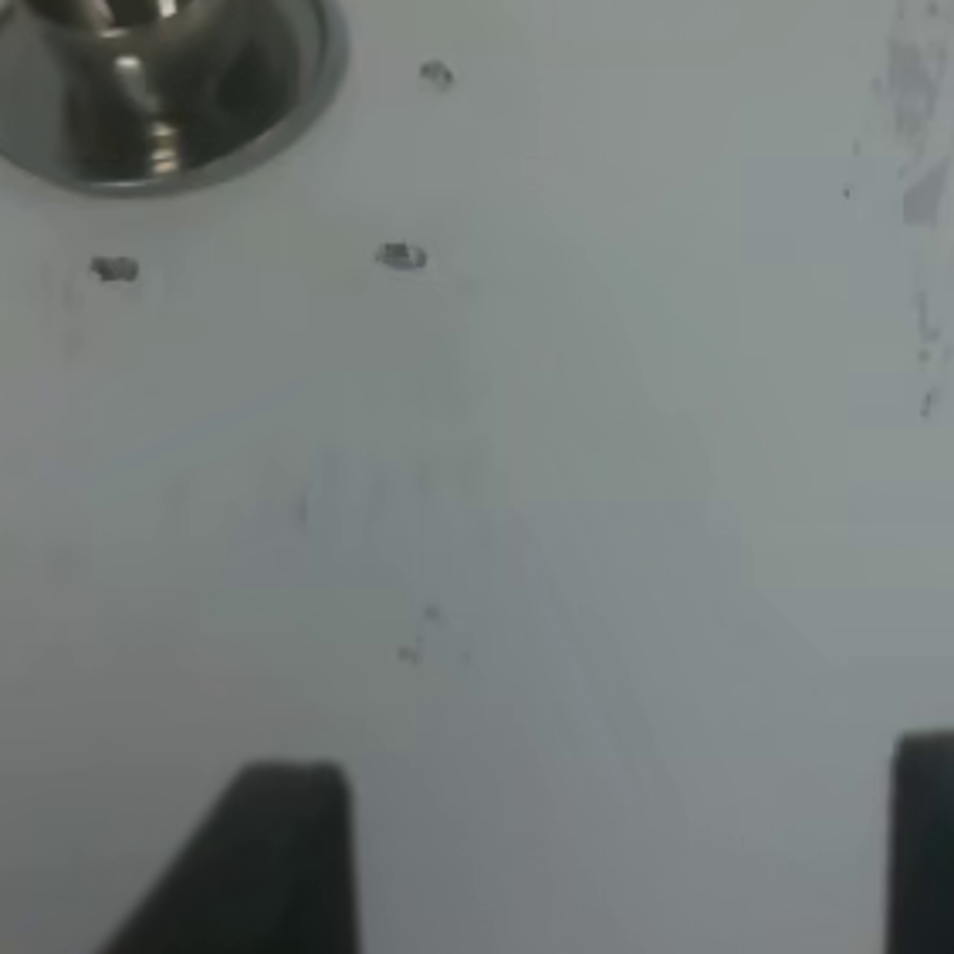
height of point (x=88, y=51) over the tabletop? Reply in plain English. Point (x=88, y=51) is 3.7 centimeters above the tabletop.
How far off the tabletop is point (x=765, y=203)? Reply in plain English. Relative to the tabletop, the height of point (x=765, y=203) is 0.0 centimeters.
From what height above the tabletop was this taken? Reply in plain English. The lens's height over the tabletop is 36.0 centimeters.
